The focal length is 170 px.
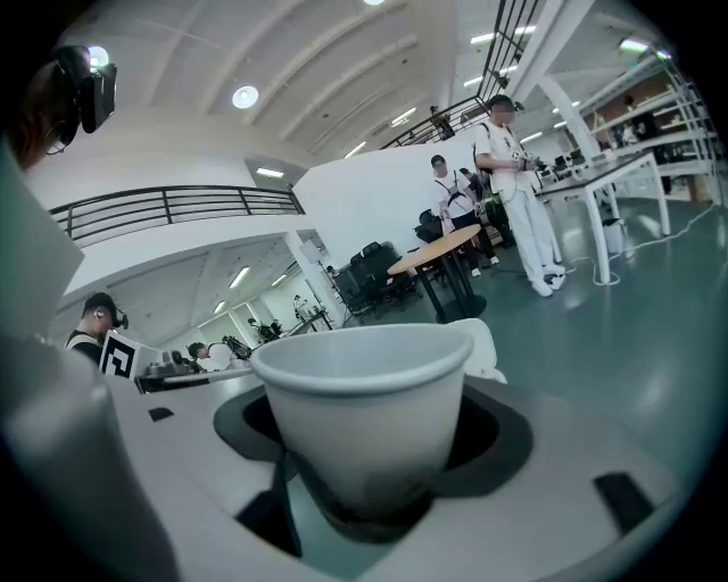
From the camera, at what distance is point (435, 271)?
2.80m

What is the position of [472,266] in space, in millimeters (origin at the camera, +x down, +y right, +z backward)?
(-322, 1516, -2183)

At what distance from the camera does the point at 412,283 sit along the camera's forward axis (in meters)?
3.05

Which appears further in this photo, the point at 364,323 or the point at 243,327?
the point at 243,327

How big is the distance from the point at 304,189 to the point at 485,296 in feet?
14.30

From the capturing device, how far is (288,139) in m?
4.46

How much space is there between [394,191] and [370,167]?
2.406ft

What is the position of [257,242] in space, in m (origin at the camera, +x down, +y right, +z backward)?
(-1.021, -2.348, -3.331)

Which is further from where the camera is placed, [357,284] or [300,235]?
[300,235]

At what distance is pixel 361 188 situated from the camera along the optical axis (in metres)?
3.25

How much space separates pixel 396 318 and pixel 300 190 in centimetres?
385.4

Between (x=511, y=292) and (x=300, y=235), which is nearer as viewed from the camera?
(x=511, y=292)

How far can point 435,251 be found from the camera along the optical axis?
123.6cm

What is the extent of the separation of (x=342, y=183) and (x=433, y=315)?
3247mm

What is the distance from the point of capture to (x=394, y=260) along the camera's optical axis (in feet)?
9.42

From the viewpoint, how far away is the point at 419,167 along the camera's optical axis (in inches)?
108.90

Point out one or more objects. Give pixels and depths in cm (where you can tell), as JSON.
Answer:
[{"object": "cup", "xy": [364, 422]}, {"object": "bin", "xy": [488, 342], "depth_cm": 47.4}]

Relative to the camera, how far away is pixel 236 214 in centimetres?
267.4
